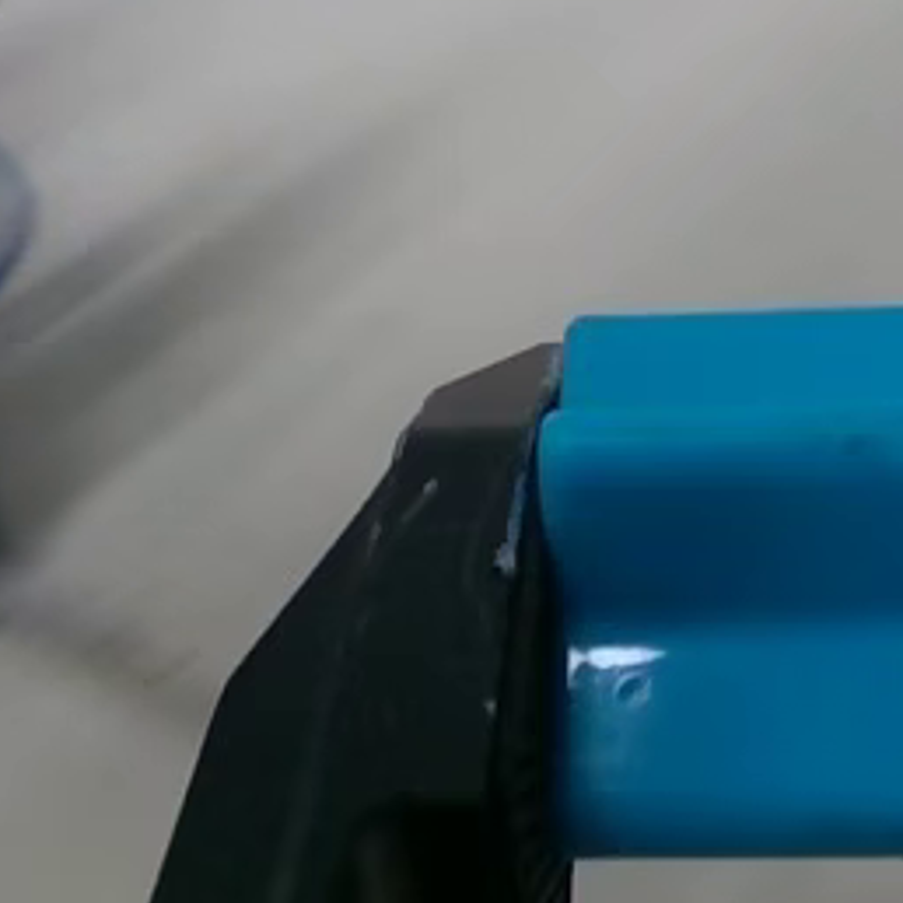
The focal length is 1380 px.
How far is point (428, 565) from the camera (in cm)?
6.6
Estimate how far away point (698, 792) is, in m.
0.068
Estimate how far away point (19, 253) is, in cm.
27.7
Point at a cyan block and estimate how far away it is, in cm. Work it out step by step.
Pixel: (831, 579)
Endpoints: (828, 312), (849, 854)
Size in pixels = √((849 - 828)² + (854 - 312)²) = 542 px
True size ≈ 3.0 cm
Depth = focal length × true size / size in pixels = 1380 × 3.0 / 542 = 7.6 cm
